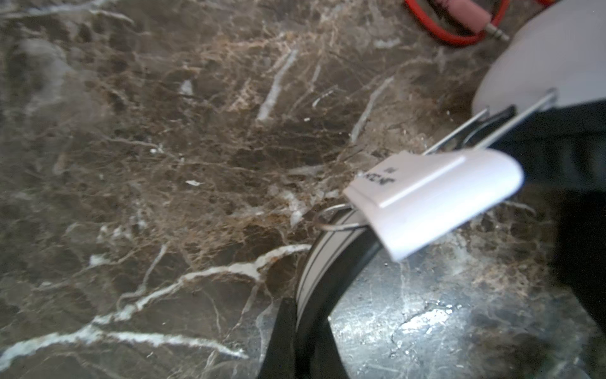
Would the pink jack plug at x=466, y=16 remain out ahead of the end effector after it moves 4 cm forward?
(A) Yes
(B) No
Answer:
(A)
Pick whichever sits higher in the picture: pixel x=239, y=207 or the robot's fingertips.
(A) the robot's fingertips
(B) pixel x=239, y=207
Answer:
(B)
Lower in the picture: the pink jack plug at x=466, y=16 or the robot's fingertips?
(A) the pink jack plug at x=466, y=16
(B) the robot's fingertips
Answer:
(B)
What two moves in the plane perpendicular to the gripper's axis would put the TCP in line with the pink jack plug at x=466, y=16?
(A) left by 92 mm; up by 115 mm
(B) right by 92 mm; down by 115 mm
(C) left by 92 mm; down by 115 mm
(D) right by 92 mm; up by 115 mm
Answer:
(D)
